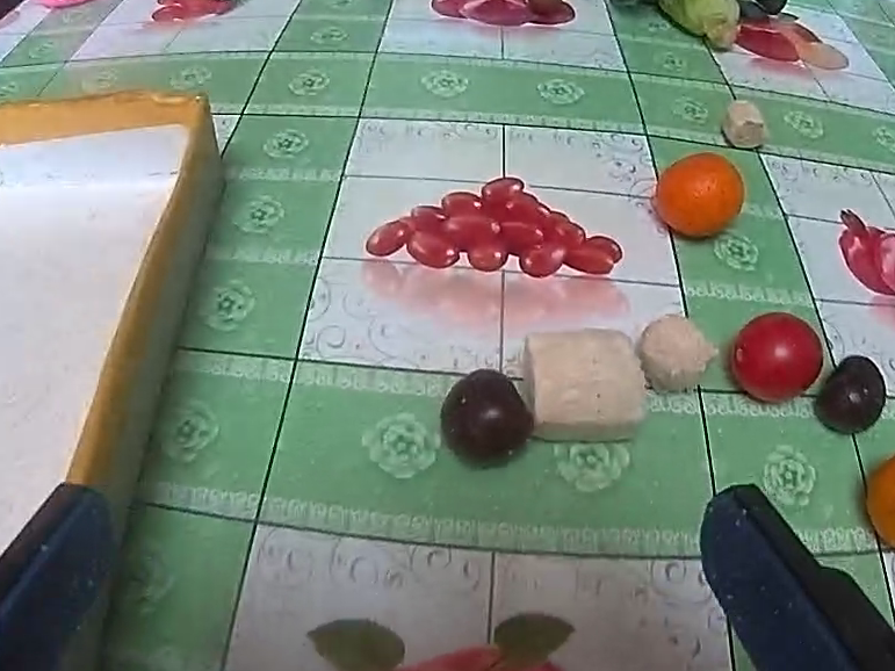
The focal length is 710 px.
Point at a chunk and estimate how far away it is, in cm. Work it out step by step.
Position in the image: (585, 382)
Opposite edges: (580, 329), (589, 440)
Apparent size = √((589 - 580)² + (440 - 329)²) = 111 px
Actual size ≈ 3.2 cm
Depth = focal length × actual size / apparent size = 710 × 3.2 / 111 = 20.5 cm
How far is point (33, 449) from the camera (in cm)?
20.8
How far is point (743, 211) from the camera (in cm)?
28.2
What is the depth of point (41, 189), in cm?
29.9
